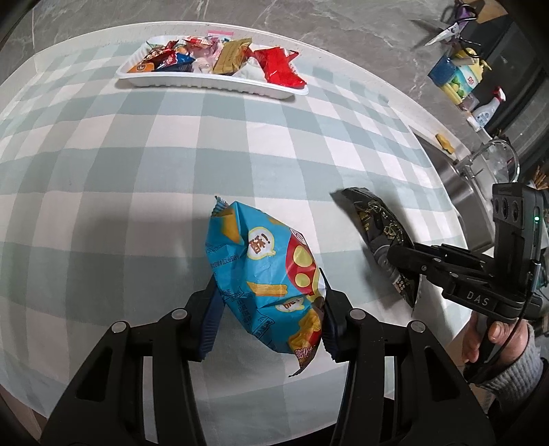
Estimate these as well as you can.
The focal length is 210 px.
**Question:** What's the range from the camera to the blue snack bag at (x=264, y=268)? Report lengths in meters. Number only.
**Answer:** 0.086

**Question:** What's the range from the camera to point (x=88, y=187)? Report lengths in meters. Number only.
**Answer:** 0.142

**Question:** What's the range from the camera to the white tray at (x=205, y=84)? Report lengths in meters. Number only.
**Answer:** 0.253

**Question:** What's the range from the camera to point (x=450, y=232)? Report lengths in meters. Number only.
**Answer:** 0.334

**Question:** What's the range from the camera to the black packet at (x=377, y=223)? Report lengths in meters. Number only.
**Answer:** 0.205

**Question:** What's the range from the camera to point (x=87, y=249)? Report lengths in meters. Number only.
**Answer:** 0.123

